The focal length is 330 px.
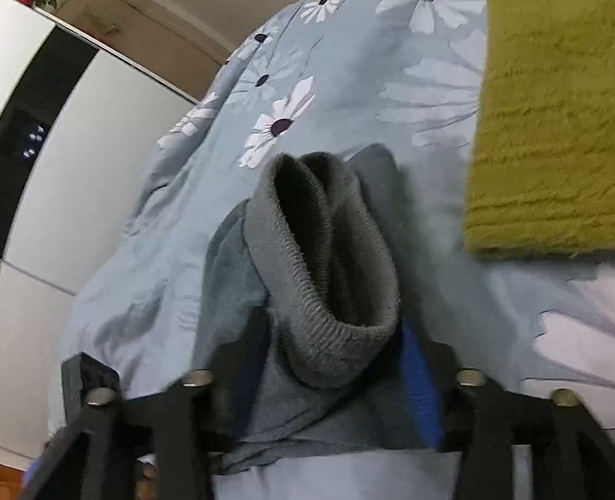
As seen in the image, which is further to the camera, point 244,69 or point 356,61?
point 244,69

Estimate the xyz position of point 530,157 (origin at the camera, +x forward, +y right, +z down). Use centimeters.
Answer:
(14.4, 11.9, -4.8)

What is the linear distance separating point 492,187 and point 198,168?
664 mm

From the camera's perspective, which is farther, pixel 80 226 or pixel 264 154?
pixel 80 226

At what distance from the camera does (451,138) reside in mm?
238

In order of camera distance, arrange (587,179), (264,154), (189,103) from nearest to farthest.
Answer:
1. (587,179)
2. (264,154)
3. (189,103)

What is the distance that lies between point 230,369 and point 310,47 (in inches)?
22.99

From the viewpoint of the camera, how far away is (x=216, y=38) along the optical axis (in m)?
2.495

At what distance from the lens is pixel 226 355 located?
0.301 ft

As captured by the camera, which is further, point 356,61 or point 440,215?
point 356,61

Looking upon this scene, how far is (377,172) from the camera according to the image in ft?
0.682

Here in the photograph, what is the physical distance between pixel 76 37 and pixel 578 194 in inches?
66.73

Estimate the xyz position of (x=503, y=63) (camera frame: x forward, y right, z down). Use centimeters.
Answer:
(15.9, 12.3, -11.7)

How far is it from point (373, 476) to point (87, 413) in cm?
15.6

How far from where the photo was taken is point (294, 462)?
19.4 centimetres

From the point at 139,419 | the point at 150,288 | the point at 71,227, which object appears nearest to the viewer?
the point at 139,419

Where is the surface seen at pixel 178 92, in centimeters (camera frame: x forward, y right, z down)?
(132.3, -60.2, -70.5)

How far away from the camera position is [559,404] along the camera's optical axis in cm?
6.2

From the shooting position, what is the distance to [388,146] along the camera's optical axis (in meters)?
0.252

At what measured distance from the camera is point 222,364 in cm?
8.8

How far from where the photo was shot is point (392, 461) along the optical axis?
0.510 ft

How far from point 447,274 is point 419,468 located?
0.113 meters
